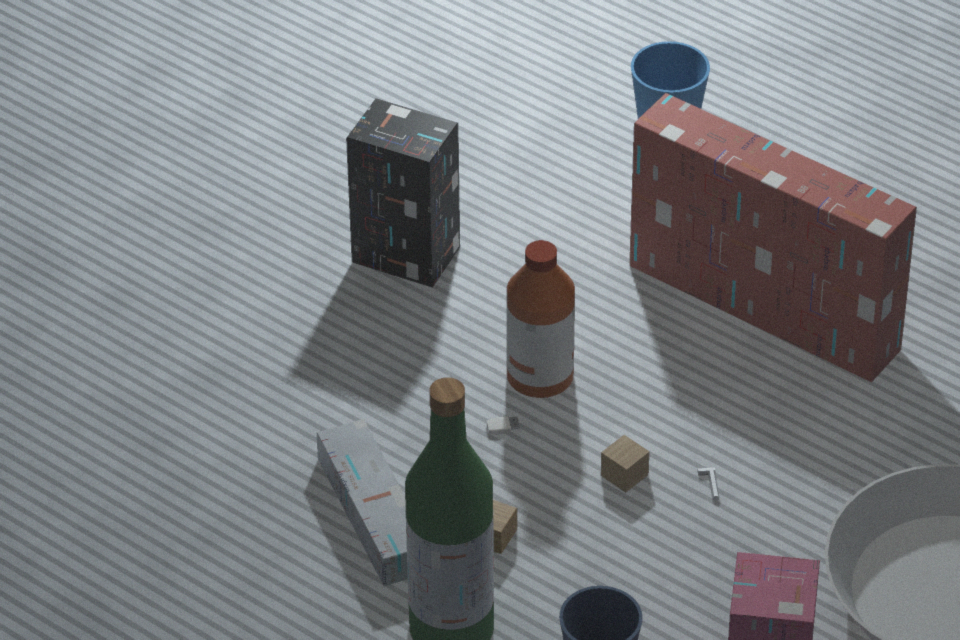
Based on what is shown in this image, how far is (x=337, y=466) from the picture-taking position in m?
3.19

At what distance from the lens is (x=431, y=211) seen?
131.59 inches

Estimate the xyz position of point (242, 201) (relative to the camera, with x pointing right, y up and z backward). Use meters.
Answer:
(-0.241, 0.120, -3.506)

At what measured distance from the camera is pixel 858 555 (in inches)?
123.82

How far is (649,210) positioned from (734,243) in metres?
0.10

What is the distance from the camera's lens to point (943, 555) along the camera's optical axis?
314.7cm

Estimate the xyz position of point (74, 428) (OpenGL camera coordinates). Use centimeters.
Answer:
(-38.5, -10.3, -327.6)

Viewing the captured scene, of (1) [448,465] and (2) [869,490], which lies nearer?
(1) [448,465]

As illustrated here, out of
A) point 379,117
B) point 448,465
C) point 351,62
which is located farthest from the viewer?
point 351,62

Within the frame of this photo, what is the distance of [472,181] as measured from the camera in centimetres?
352.5

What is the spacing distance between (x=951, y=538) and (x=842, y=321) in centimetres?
25.0

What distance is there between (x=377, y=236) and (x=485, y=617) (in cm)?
49.9

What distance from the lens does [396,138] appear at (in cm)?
332.2

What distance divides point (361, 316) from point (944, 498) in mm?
605

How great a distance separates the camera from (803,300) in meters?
3.30

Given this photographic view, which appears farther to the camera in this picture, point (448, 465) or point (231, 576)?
point (231, 576)

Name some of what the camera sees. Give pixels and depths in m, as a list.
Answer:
- bottle [449,528]: 2.949 m
- box [404,192]: 3.339 m

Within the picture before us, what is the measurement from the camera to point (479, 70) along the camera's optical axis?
11.982ft
